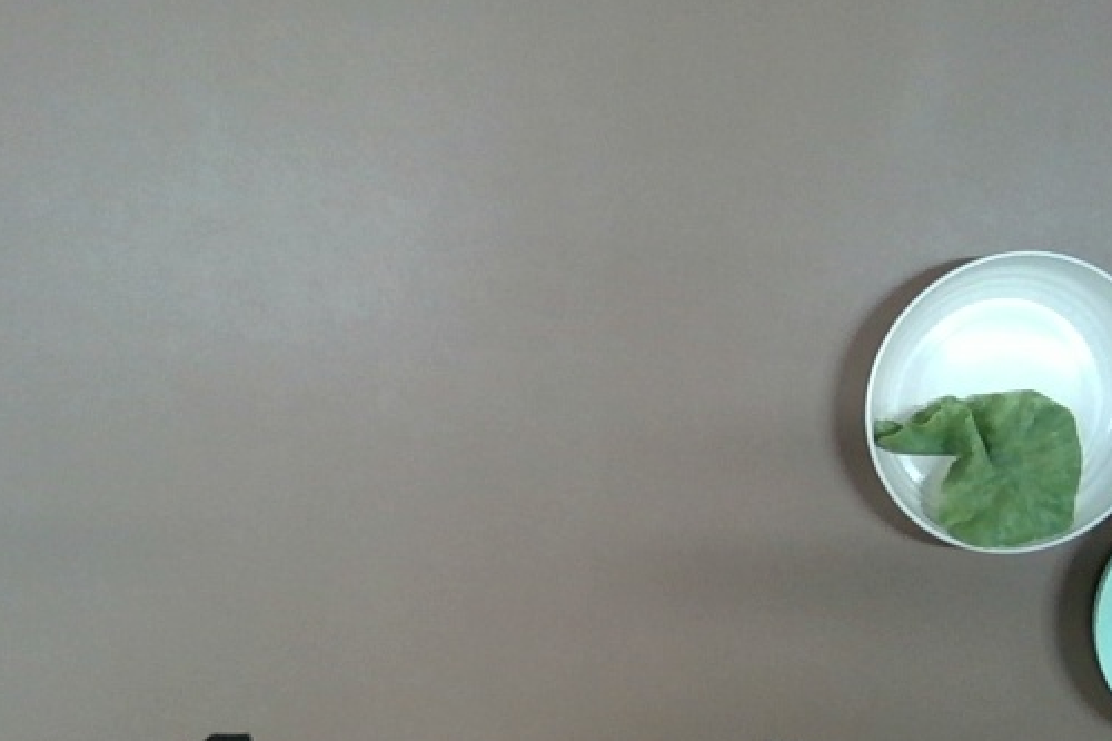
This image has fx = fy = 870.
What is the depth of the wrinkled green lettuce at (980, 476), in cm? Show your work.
True size ~ 10.0 cm
Endpoints: (973, 396), (987, 545)
Apparent size = sqrt((987 - 973)**2 + (545 - 396)**2) = 150 px
Distance = focal length * true size / apparent size = 870 * 10.0 / 150 = 58.0 cm
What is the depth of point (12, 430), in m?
0.585
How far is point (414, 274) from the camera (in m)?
0.570
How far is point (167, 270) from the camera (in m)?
0.570
